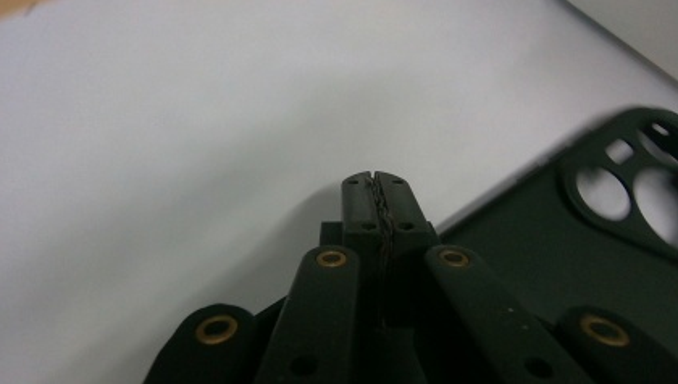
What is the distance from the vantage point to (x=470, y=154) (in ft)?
0.401

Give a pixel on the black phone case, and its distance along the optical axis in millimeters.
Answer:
(564, 247), 103 millimeters

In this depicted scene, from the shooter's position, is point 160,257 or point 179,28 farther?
point 179,28

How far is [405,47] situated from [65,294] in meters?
0.140

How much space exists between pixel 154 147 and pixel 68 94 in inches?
1.48

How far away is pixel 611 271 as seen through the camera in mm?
101

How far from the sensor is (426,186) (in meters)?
0.116

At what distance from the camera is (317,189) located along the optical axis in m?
0.112

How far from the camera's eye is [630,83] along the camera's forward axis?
14.2 centimetres

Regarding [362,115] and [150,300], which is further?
[362,115]

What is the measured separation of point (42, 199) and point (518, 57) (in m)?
0.176

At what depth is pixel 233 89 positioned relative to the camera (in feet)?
0.410

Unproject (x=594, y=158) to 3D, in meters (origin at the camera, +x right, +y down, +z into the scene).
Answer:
(0.085, -0.011, 0.115)

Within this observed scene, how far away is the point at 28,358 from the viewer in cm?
8.7

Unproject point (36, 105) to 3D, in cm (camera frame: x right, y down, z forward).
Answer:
(-10.1, -2.9, 11.6)

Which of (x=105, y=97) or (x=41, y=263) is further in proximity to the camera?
(x=105, y=97)

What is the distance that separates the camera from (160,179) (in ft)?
0.357

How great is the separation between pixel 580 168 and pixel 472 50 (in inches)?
2.48
